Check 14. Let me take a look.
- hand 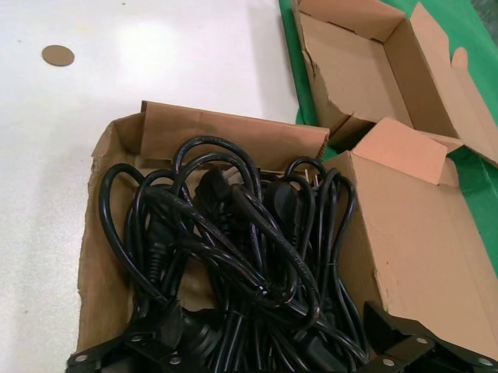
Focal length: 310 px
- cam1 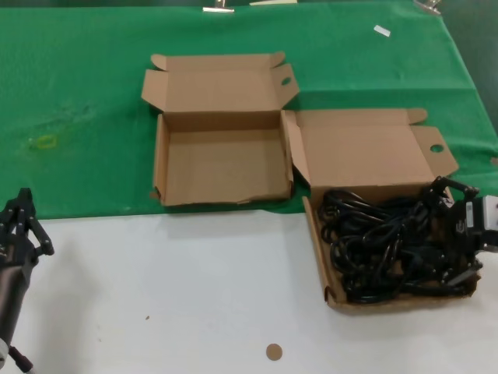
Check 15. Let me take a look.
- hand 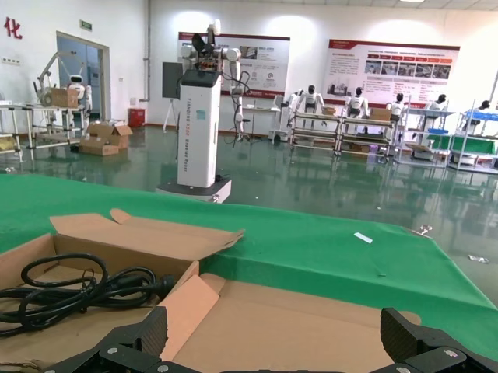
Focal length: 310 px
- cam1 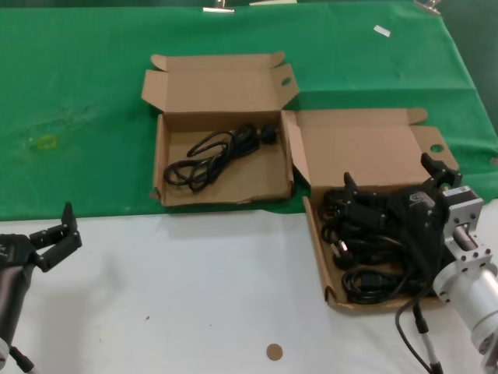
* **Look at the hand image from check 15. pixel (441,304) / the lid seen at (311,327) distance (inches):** 8.5
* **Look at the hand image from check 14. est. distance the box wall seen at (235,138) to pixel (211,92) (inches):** 3.8
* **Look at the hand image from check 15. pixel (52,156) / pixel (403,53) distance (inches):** 253.4
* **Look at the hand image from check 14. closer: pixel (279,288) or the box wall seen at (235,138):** pixel (279,288)
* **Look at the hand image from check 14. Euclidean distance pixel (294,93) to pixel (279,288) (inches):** 10.3
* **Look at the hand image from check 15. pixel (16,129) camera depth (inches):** 182.4
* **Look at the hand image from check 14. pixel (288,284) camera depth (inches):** 8.1
